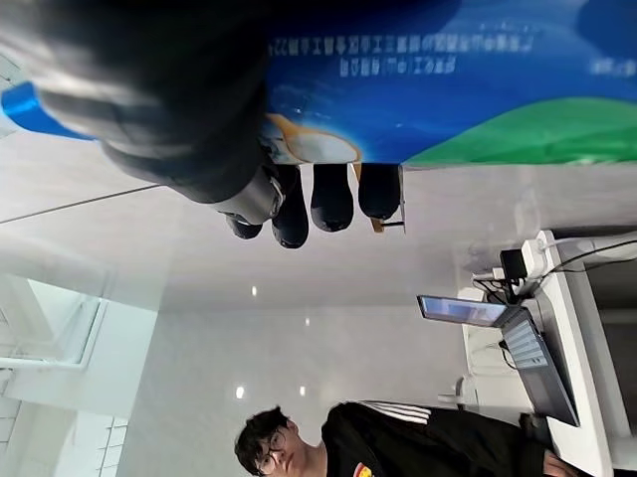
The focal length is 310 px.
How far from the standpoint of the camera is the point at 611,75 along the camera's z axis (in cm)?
6.2

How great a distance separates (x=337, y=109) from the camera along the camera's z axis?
78mm

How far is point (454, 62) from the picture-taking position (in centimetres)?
6.3

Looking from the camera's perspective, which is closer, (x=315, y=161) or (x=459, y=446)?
(x=315, y=161)

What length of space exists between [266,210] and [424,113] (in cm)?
5.4

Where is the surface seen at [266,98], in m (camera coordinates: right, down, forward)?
(-0.009, -0.038, 0.076)

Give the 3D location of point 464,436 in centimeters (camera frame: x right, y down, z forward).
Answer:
(48.2, 54.9, 94.8)

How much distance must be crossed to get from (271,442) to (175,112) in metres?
1.114

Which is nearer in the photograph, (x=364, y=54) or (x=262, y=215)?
(x=364, y=54)

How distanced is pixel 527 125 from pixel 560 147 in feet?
0.076

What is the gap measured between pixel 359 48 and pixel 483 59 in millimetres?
24

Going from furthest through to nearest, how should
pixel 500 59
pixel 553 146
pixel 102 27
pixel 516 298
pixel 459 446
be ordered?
pixel 459 446, pixel 516 298, pixel 553 146, pixel 500 59, pixel 102 27

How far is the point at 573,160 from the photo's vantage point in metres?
0.099

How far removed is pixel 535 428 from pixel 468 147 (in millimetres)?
1102

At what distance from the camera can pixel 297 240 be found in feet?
0.491

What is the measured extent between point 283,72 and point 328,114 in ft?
0.049

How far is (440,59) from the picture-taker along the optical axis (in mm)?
63

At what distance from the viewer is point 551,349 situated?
73.4 centimetres

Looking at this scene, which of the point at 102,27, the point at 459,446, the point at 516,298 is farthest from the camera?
the point at 459,446

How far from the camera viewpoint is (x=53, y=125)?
97mm

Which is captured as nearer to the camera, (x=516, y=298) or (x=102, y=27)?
(x=102, y=27)

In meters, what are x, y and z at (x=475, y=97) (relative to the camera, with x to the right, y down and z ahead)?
(0.037, -0.034, 0.068)

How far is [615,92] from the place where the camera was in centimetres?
6.5
